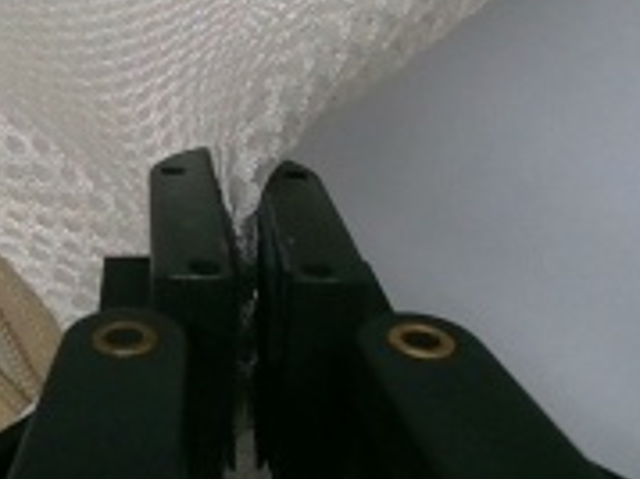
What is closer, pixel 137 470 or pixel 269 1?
pixel 137 470

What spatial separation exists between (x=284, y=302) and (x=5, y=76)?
72 mm

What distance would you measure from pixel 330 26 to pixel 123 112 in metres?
0.04

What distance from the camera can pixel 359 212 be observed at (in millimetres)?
158

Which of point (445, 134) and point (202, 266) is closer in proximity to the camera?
point (202, 266)

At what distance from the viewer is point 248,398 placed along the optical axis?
0.281 feet

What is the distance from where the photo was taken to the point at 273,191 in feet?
0.31

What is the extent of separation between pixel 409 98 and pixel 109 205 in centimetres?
8.4

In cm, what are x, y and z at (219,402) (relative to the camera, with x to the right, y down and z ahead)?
(-1.0, 1.6, 7.8)

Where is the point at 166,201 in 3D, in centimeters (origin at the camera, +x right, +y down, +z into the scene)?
(-1.8, -0.4, 8.8)

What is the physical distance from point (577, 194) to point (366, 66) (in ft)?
0.24

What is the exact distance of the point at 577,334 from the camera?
0.498ft

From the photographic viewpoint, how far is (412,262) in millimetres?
155

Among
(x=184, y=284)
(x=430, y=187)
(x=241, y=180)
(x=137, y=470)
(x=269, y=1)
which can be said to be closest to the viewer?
(x=137, y=470)

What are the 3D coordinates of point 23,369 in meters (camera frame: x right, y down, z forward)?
(-0.039, 0.017, 0.098)

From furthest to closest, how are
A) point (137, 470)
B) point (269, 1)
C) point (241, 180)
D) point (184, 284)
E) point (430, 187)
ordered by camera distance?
1. point (430, 187)
2. point (269, 1)
3. point (241, 180)
4. point (184, 284)
5. point (137, 470)

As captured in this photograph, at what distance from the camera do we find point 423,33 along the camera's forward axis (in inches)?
4.30

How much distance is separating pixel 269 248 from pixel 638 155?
0.11 m

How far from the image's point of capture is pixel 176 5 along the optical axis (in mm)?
145

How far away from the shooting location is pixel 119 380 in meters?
0.06

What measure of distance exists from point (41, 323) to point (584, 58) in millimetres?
129

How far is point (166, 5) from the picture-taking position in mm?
146

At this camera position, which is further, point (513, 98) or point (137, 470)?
point (513, 98)
